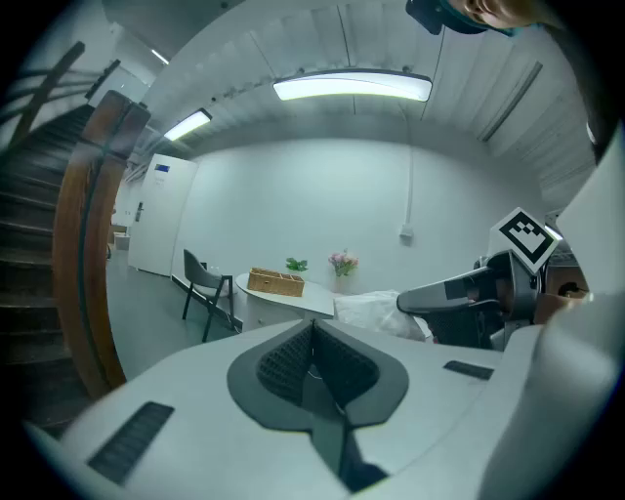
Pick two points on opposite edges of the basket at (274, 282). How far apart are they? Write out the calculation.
Actual size: about 30.7 cm
Edges: (249, 278), (303, 287)
Size in the image = sqrt((303 - 249)^2 + (287 - 278)^2) = 55 px
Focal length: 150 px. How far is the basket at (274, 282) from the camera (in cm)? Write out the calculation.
Depth = focal length * actual size / size in the image = 150 * 30.7 / 55 = 83.7 cm
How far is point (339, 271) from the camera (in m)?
1.119
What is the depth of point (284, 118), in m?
1.598
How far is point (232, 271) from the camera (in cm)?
157.6
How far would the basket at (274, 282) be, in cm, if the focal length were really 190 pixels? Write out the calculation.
Depth = focal length * actual size / size in the image = 190 * 30.7 / 55 = 106.1 cm
